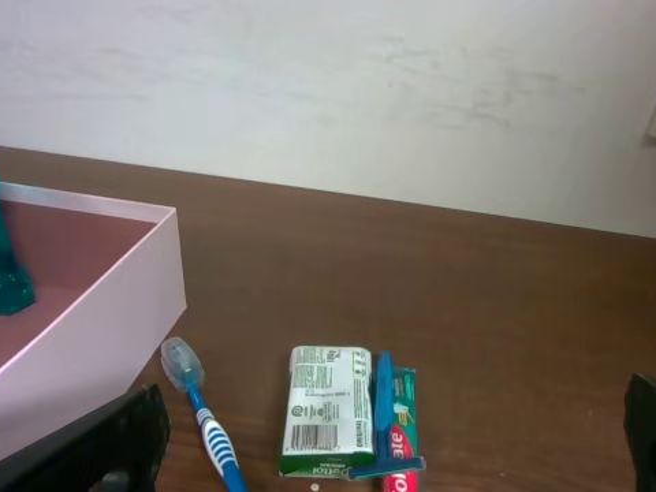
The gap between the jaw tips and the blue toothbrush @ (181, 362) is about 24 cm.
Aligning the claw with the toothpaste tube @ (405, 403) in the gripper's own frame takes 2 cm right and 15 cm down.
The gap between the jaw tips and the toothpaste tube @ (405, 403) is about 21 cm.
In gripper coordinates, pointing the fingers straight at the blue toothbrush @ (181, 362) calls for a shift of 13 cm left and 12 cm down.
